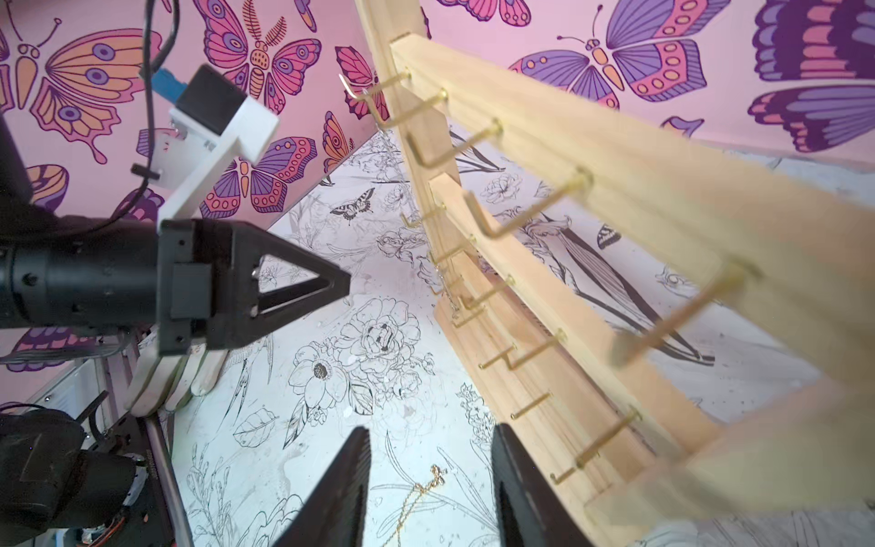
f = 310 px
Moving straight along its axis, the tool tip reaches the level of the gold hook at pixel <493, 130> after 5.7 centimetres.
The sideways correction needed to align the end effector with the gold hook at pixel <493, 130> is 2.2 centimetres right.
Aligning the fingers with the gold hook at pixel <493, 130>, as seen in the wrist camera, takes a vertical move of 8.0 centimetres up.
